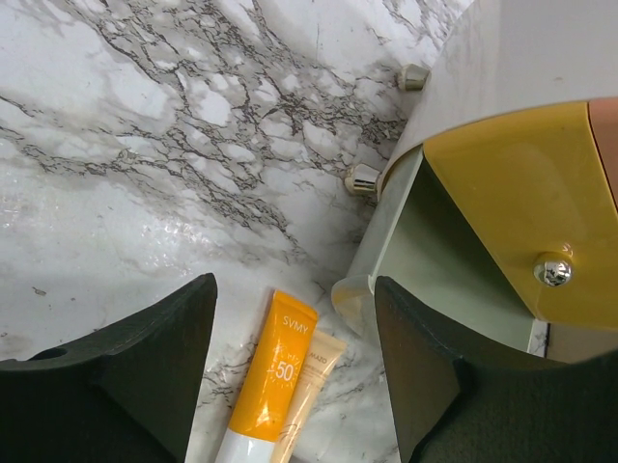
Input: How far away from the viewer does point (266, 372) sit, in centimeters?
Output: 24.1 centimeters.
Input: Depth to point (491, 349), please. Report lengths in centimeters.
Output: Around 7.8 centimeters.
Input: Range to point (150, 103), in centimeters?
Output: Somewhere near 21.3 centimeters.
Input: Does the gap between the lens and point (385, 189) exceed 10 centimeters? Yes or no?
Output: Yes
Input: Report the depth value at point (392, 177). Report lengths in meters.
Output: That's 0.244 meters.
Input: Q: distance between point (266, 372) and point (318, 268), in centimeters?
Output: ~8.7 centimeters
